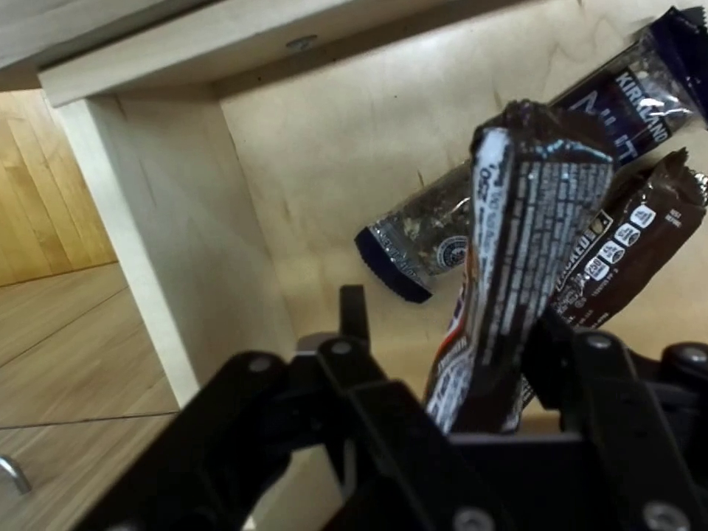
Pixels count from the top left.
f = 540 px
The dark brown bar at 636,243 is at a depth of 21.1 cm.
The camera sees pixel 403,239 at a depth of 25.4 cm.
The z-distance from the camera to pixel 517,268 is 13.0 cm.
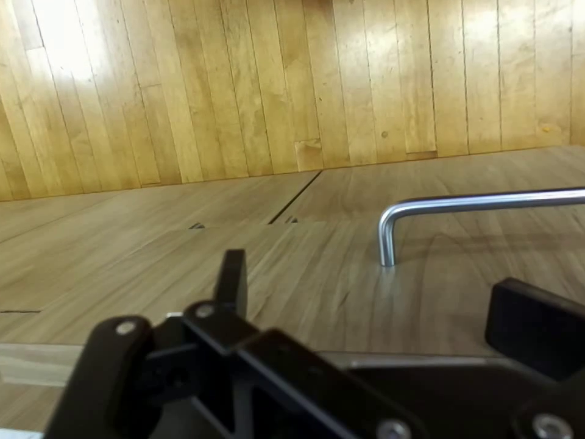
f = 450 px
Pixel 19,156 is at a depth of 122.6 cm.
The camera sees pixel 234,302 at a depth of 12.7 cm.
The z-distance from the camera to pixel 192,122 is 104.9 cm.
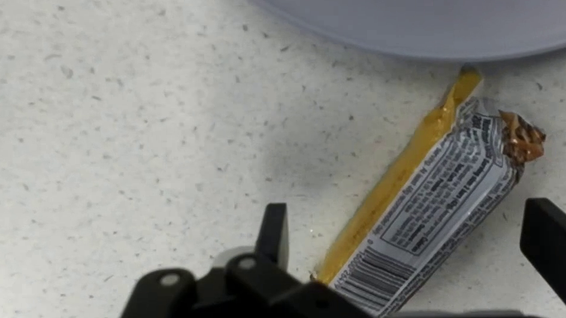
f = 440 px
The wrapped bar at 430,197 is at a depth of 16.4 cm.
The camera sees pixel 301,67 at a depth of 16.6 cm.
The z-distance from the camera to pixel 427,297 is 21.5 cm.
